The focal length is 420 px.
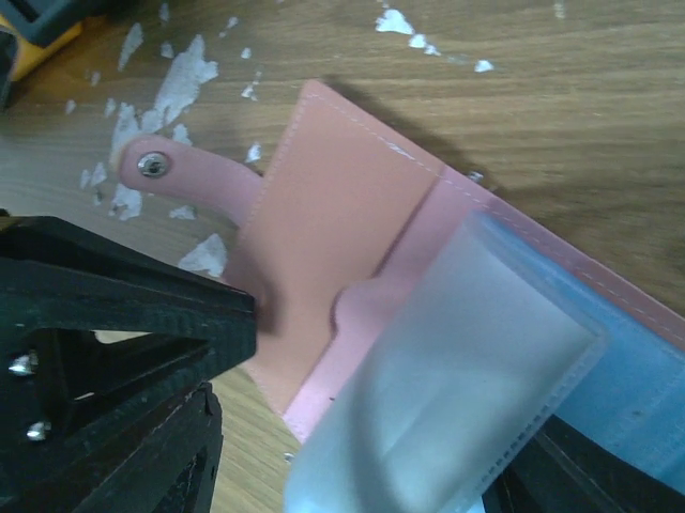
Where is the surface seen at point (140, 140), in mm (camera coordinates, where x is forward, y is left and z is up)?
(140, 68, 40)

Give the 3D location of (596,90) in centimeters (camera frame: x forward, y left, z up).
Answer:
(9.9, -6.1, 4.0)

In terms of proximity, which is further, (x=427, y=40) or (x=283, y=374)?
(x=283, y=374)

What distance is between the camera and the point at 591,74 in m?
0.100

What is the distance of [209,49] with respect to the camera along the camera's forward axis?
183mm

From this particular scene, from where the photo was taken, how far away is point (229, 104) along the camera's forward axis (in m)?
0.175

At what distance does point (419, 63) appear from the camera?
126 mm

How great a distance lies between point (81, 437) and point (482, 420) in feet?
0.367

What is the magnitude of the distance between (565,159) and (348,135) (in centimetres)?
6.7

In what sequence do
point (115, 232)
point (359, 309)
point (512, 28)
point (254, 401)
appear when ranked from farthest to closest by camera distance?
point (115, 232) → point (254, 401) → point (359, 309) → point (512, 28)

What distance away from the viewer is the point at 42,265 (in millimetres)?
111

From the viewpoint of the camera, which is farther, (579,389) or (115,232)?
(115,232)

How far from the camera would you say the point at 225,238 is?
0.175 m

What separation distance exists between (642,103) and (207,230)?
0.157 meters

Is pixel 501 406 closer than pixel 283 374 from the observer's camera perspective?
Yes

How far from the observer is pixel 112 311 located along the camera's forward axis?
11.5cm

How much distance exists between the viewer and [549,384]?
78mm

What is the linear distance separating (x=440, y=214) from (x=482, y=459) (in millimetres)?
65

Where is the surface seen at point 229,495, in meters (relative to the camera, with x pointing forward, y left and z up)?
(0.173, 0.048, -0.099)

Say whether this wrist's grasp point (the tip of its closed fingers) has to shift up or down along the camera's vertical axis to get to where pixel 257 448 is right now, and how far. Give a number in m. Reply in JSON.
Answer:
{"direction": "down", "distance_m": 0.042}

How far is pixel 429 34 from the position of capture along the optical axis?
12.4cm

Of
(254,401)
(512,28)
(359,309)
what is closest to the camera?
(512,28)

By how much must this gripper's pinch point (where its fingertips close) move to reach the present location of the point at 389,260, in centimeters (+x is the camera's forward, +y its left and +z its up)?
(3.5, -1.4, 3.2)

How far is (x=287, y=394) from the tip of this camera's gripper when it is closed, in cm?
6.5

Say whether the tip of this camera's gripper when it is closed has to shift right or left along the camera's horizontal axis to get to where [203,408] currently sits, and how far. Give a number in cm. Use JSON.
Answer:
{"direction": "left", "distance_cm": 3.1}

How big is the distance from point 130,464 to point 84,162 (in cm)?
24.3

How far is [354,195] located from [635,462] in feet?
0.332
